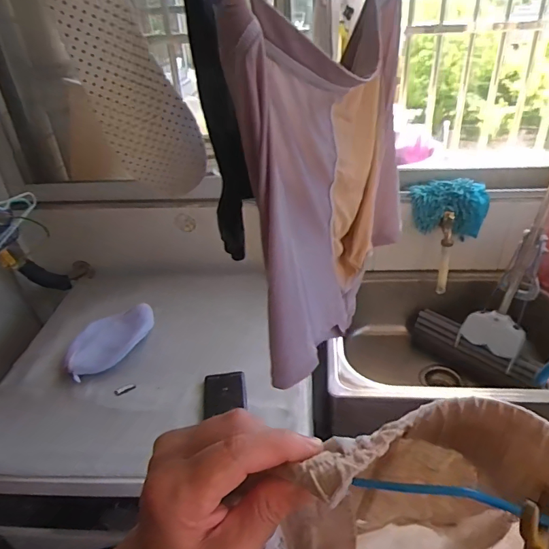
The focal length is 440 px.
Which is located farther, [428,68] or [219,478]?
[428,68]

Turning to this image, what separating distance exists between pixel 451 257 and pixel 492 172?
1.493 ft

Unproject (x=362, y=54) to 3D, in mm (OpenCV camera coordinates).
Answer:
(83, -208, 421)

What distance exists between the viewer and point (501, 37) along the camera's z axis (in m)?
1.411

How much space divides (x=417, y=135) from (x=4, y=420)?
135.2cm

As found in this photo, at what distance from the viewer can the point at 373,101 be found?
45.5 centimetres

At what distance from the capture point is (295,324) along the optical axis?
386 millimetres

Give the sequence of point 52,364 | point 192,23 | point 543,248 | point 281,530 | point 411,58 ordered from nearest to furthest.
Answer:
point 281,530, point 192,23, point 52,364, point 543,248, point 411,58

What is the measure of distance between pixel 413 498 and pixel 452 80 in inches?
60.85

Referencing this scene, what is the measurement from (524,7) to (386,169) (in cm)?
126.0

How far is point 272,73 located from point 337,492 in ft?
0.891

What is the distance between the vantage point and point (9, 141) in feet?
3.262

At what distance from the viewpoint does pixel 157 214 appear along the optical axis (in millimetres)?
1137

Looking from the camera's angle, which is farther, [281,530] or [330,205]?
[330,205]

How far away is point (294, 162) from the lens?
1.247ft

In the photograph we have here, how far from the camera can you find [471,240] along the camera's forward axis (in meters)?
1.109

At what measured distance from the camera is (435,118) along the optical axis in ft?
4.995

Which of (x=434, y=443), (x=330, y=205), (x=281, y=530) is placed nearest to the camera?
(x=434, y=443)

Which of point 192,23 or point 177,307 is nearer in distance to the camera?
point 192,23

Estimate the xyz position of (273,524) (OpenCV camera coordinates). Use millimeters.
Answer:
(0, 124, 215)

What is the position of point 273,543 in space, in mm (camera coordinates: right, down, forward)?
(-1, 150, 242)

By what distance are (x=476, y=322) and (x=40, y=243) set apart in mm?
1013

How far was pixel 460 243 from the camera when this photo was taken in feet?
3.658
